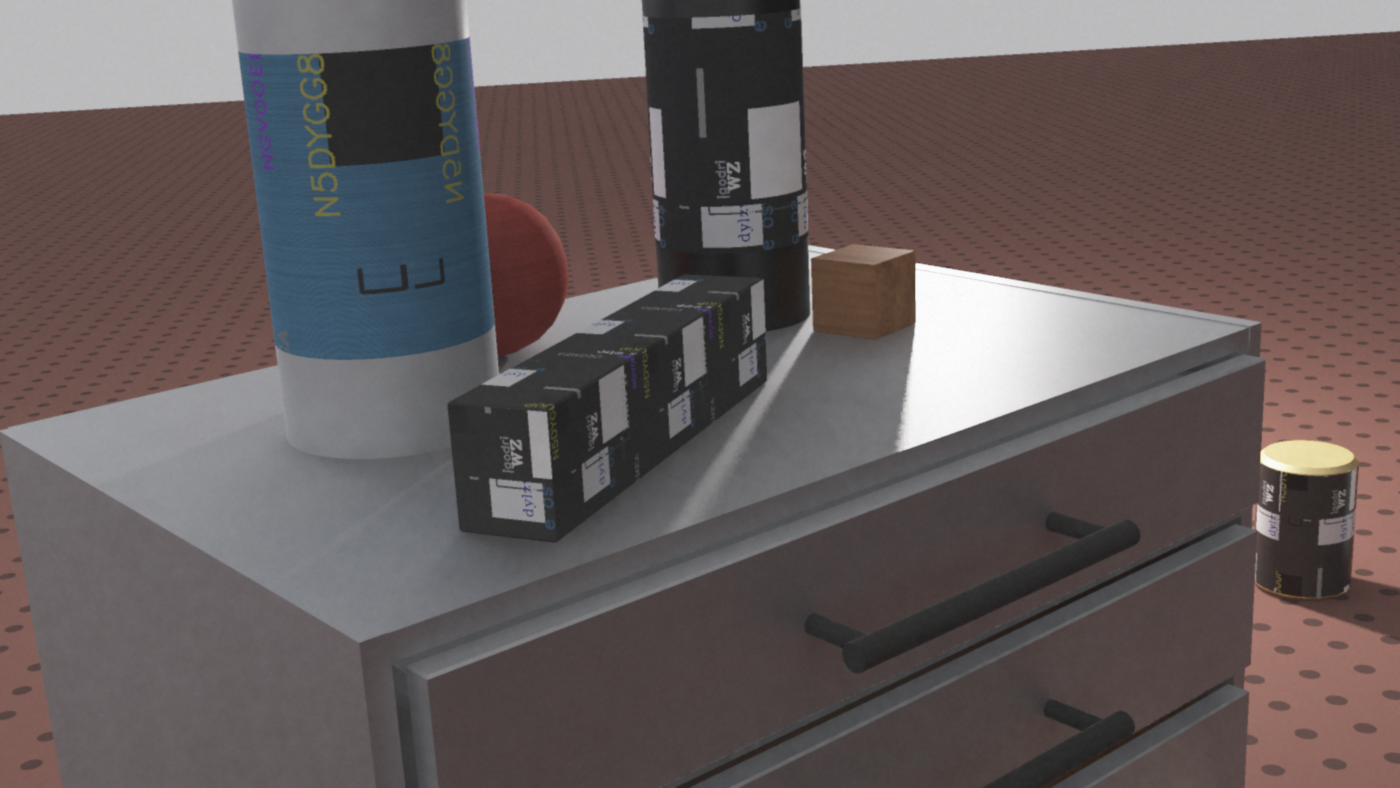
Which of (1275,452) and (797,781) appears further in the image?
(1275,452)

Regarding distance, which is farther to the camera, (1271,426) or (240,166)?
(240,166)

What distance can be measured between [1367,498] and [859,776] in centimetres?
103.1

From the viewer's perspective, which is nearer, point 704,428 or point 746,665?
point 746,665

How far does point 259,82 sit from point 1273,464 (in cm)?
91.6

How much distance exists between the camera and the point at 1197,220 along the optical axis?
108.13 inches

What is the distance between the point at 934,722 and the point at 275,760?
0.25 metres

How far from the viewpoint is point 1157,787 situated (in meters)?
0.77

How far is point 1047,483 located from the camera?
0.67 meters

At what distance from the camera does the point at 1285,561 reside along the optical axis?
4.228 ft

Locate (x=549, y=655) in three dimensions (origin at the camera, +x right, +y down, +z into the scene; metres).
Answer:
(-0.046, 0.081, 0.513)

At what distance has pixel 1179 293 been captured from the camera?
227.1 cm

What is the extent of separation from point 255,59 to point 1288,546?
944 mm

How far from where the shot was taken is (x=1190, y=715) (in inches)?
30.91

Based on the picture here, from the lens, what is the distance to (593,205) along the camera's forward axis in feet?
10.40

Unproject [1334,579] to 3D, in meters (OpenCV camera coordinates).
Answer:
(0.492, 0.144, 1.286)

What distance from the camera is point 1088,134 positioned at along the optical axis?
12.276ft
